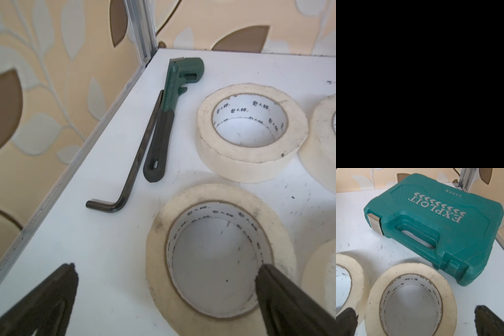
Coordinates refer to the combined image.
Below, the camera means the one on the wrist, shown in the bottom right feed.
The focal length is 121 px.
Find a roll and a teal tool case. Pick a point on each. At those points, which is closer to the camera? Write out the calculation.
Roll: pixel (448, 295), depth ≈ 16.1 cm
Teal tool case: pixel (434, 222), depth ≈ 21.8 cm
Comparison: 16.1 < 21.8
Closer to the camera: roll
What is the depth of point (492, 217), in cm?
22.8
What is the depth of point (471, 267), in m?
0.169
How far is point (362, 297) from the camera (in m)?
0.158
